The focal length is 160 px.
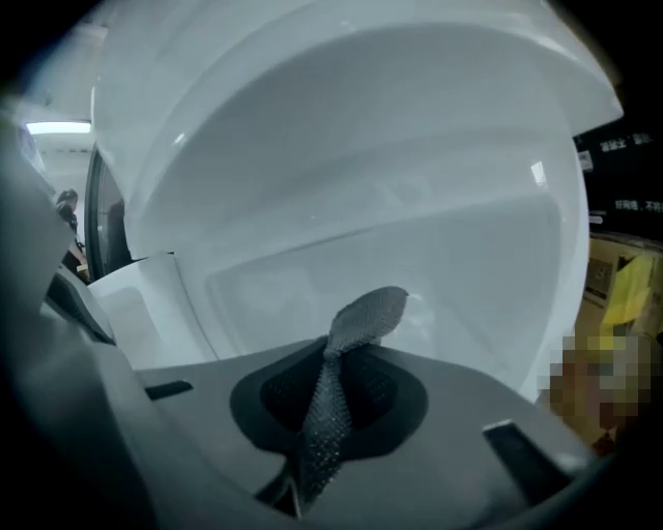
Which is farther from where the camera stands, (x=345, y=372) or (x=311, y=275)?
(x=311, y=275)

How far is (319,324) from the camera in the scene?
0.256 meters

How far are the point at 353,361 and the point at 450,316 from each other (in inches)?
9.17

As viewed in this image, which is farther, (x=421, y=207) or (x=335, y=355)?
(x=421, y=207)

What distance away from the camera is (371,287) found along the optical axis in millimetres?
238

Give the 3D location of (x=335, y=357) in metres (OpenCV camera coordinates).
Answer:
(0.001, 0.059, 0.089)

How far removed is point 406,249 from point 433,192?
0.293 feet

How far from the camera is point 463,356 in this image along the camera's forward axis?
0.724 feet

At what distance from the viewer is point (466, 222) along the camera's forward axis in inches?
7.18

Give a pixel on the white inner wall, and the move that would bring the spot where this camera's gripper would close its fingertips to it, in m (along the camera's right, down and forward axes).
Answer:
(414, 228), offset (0.123, -0.102, 0.098)

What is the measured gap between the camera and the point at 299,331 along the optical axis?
26.2 cm

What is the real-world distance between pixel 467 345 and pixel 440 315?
0.317ft

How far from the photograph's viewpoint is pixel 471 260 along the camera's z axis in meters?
0.194

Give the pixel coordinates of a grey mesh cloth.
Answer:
(368, 310)

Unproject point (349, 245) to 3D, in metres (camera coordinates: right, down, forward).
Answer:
(0.024, -0.025, 0.227)

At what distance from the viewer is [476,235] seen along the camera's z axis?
7.22 inches

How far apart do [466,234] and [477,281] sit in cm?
7.9

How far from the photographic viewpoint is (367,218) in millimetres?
205

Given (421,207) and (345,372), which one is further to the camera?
(421,207)
